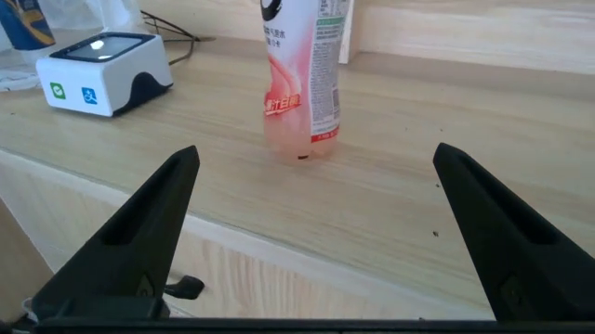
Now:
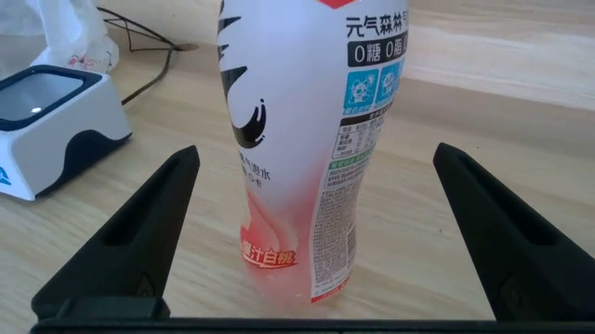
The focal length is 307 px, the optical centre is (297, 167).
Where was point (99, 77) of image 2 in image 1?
[153, 36]
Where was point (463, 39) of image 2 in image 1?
[428, 16]
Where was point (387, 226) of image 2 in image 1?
[365, 126]
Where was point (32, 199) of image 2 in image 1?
[110, 114]
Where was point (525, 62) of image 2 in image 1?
[476, 31]
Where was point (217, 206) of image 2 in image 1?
[242, 119]
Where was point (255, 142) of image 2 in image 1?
[276, 11]
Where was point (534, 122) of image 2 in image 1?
[484, 75]
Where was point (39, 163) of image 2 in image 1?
[116, 89]
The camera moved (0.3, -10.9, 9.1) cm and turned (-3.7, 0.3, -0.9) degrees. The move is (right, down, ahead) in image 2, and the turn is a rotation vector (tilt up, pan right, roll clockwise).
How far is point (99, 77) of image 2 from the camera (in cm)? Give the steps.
Match in image 1: (153, 36)
Lens distortion: small
Corrected for the turn = (153, 36) rotated by (3.7, -0.3, 0.9) degrees = (149, 9)
Parallax in y = 9 - 77 = -68 px
Pixels from centre = 9 - 167 = -158 px
Depth = (focal length * move down - pixels from centre * move ahead) / parallax = (307 * (-10.9) - (-158) * 9.1) / (-68) = (-3346.3 - (-1437.8)) / (-68) = -1908.5 / (-68) = 28.1 cm
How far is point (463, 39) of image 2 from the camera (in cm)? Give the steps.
Match in image 1: (428, 16)
Lens distortion: small
Corrected for the turn = (428, 16) rotated by (3.7, -0.3, 0.9) degrees = (433, -7)
Parallax in y = -7 - 39 = -46 px
Pixels from centre = -7 - 167 = -174 px
Depth = (focal length * move down - pixels from centre * move ahead) / parallax = (307 * (-10.9) - (-174) * 9.1) / (-46) = (-3346.3 - (-1583.4)) / (-46) = -1762.9 / (-46) = 38.3 cm
